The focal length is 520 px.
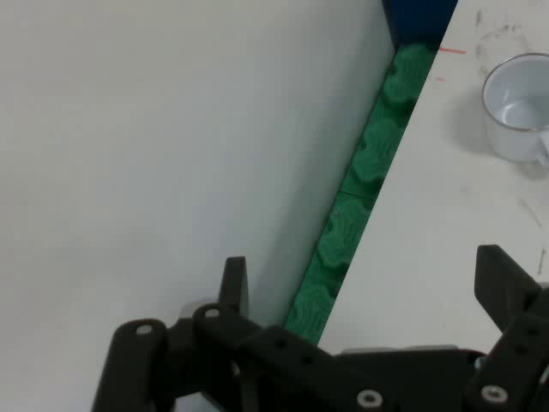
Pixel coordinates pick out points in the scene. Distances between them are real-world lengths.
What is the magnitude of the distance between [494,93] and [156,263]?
385 millimetres

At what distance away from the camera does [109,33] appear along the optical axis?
1.333ft

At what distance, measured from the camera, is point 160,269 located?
0.523m

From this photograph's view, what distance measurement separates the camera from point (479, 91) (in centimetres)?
59.6

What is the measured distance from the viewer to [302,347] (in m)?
0.114

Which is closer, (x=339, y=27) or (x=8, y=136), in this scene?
(x=8, y=136)

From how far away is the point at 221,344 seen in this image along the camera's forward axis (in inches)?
4.93

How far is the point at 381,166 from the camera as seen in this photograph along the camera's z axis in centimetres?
82.7

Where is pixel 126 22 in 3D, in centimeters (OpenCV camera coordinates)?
(-11.8, -14.6, 41.8)

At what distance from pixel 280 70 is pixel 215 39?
5.19 inches

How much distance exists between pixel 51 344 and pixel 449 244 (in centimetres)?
38.9

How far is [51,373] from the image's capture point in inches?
17.13

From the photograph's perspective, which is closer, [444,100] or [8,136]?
[8,136]

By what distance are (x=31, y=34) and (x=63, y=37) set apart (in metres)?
0.026

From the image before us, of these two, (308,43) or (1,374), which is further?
(308,43)

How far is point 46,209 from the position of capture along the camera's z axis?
395mm

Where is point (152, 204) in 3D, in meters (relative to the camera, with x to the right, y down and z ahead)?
(-0.116, -0.001, 0.493)
